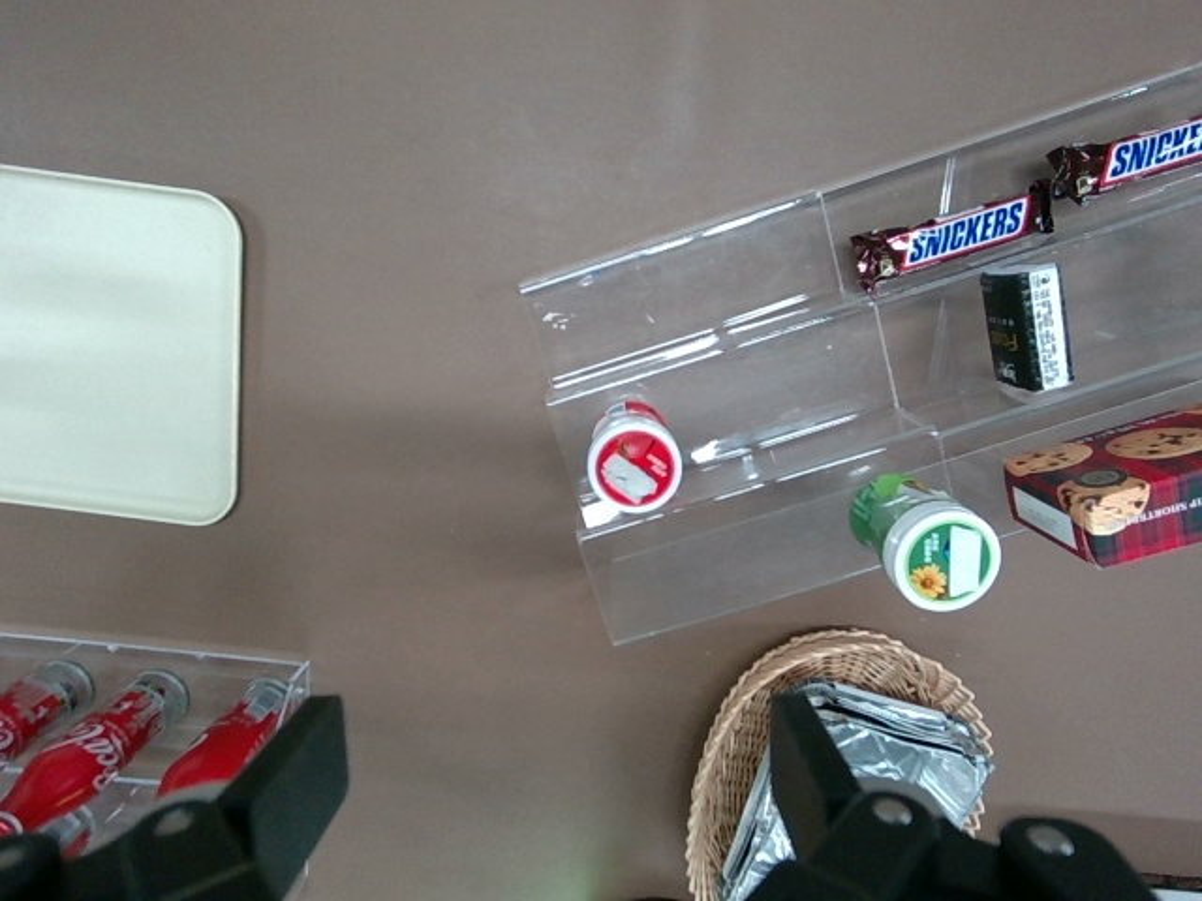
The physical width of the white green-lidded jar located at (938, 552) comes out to 47 mm.
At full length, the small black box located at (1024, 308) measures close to 74 mm.
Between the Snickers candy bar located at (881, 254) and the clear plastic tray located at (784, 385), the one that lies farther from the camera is the clear plastic tray.
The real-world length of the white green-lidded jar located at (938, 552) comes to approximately 85 mm.
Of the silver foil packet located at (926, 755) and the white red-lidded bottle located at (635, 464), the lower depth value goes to the white red-lidded bottle.
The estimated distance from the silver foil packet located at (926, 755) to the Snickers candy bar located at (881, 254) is 347 mm.
